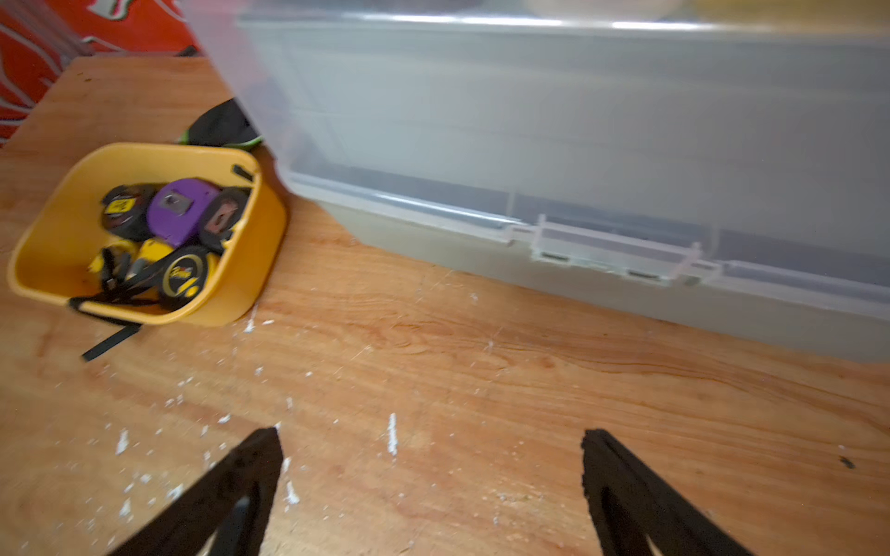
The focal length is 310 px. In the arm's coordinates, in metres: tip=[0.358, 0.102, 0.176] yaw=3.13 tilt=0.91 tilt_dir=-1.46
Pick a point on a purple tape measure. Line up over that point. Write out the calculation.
Purple tape measure: at (181, 201)
Where the gripper would land: (469, 436)
Error right in the picture ~ -0.308 m
Error up in the picture ~ 0.213 m
Picture right, in the arm's axes = (cos(yaw), sin(yaw)) = (cos(3.13), sin(3.13)) = (-1.000, 0.012)
Picture up, in the arm's axes = (-sin(yaw), cos(yaw)) = (-0.012, -1.000)
Move = error right * picture right + error up * picture up = -0.308 * (-1.000, 0.012) + 0.213 * (-0.012, -1.000) = (0.305, -0.217) m
Goal = tip + move = (0.358, 0.102) + (0.305, -0.217) = (0.663, -0.115) m
Length of the move = sqrt(0.305**2 + (-0.217)**2) = 0.374 m
Lined up before the move (within 0.02 m)? 0.374 >= 0.02, so no
